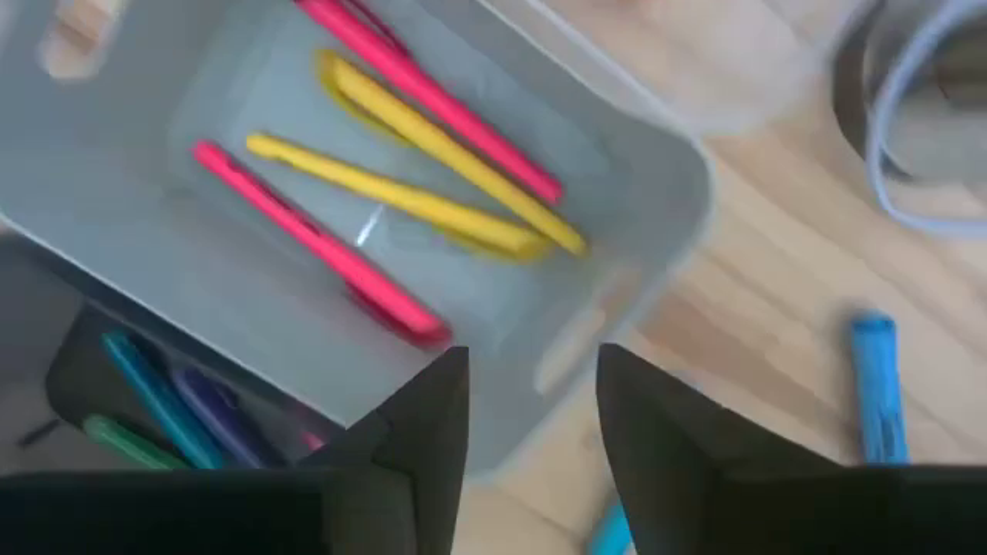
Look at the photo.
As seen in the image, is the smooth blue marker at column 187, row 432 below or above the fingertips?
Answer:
In the image, the smooth blue marker at column 187, row 432 is below the fingertips.
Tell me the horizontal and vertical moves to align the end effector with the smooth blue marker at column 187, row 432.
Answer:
The offset is 161 millimeters left and 100 millimeters down.
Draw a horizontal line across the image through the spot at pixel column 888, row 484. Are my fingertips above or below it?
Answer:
The fingertips appear above the spot at pixel column 888, row 484 in the image.
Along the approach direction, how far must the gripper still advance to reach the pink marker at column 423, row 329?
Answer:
113 millimeters from the fingertips.
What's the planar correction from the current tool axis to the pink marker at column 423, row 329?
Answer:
To line the gripper up with the pink marker at column 423, row 329 in its own frame, it should move 42 millimeters left and 47 millimeters down.
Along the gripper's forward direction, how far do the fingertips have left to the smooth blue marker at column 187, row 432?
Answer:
106 millimeters or so.
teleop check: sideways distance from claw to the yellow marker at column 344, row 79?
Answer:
72 millimeters left, roughly.
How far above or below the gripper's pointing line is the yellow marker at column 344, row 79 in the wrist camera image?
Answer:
Jog 61 millimeters up.
